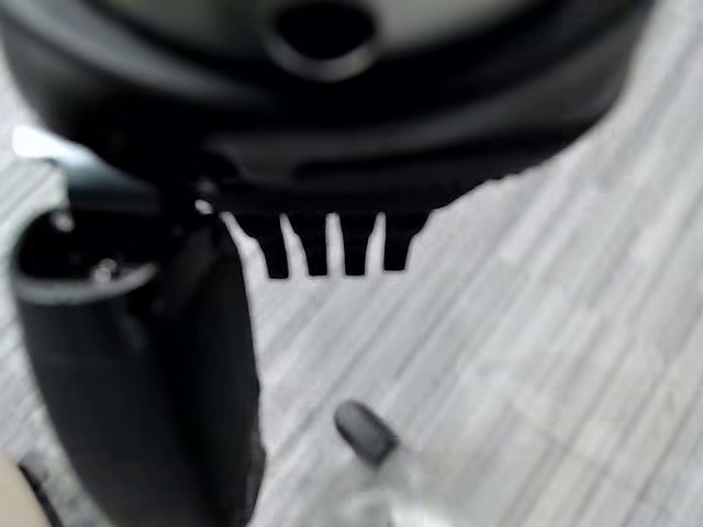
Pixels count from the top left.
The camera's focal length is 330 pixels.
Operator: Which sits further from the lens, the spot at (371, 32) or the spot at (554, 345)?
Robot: The spot at (554, 345).
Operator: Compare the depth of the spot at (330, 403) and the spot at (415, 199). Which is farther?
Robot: The spot at (330, 403).
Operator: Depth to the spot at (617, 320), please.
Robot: 24.3 in.
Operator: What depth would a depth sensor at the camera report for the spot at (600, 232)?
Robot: 26.3 in.
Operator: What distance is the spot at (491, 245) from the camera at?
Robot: 26.9 in.
